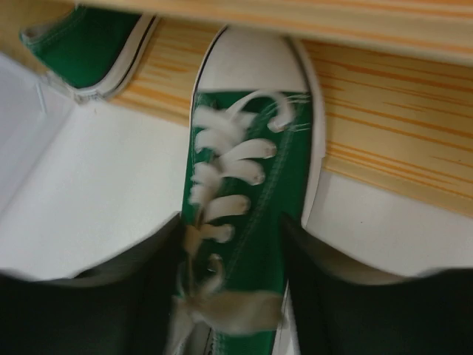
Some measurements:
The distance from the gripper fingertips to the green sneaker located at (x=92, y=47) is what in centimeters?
18.3 centimeters
